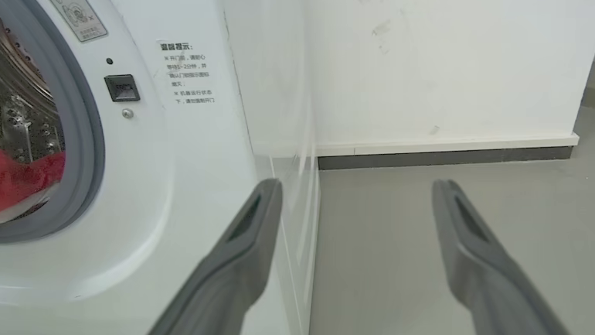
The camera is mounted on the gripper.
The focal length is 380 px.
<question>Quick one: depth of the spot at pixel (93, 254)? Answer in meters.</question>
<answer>0.452 meters</answer>
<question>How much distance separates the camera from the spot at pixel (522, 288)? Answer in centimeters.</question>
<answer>7.0 centimeters</answer>
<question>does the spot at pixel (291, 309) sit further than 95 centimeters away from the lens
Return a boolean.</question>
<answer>false</answer>
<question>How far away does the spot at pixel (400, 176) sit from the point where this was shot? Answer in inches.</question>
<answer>39.0 inches</answer>
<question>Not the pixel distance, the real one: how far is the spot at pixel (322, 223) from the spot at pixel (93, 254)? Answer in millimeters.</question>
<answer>516 millimeters</answer>
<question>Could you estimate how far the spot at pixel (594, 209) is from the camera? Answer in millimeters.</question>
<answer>782 millimeters</answer>
